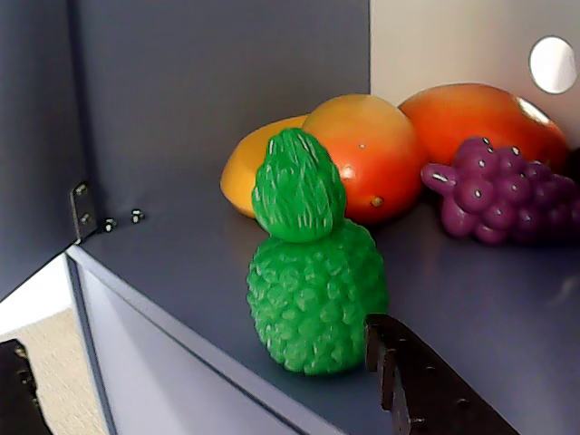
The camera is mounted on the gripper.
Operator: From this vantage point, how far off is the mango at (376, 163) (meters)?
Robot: That's 0.248m.
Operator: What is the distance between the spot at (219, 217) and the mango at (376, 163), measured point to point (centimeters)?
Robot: It comes to 10.1cm.
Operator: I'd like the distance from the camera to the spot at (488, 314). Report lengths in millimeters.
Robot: Estimated at 205mm.
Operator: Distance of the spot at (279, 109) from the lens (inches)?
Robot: 14.7in or so.
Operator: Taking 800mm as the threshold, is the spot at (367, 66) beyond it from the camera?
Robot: nope
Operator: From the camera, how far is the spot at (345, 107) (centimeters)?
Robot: It's 27.4cm away.
